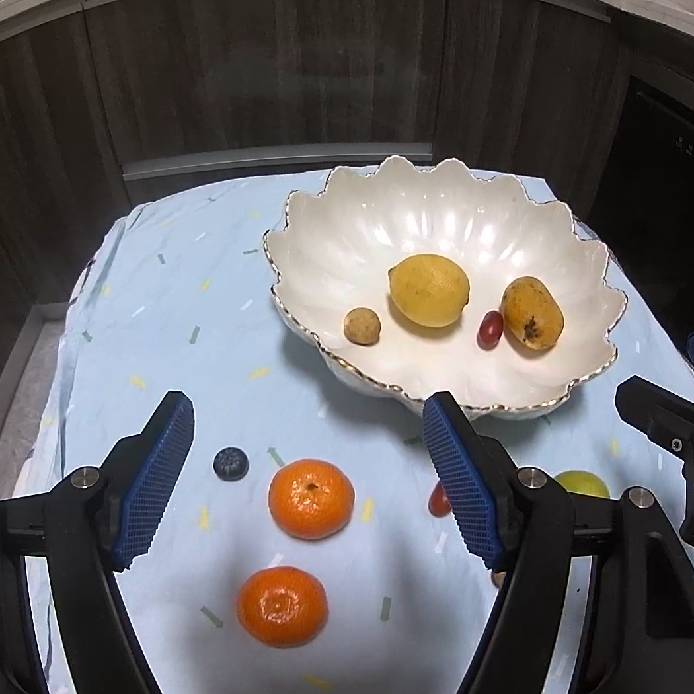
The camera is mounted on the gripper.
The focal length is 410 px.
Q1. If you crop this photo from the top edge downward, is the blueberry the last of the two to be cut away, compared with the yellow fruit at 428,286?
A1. Yes

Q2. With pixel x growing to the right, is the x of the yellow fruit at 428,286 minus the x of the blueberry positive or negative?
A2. Positive

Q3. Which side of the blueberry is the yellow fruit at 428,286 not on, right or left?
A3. Left

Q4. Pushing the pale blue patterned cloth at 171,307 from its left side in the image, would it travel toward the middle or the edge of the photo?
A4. The middle

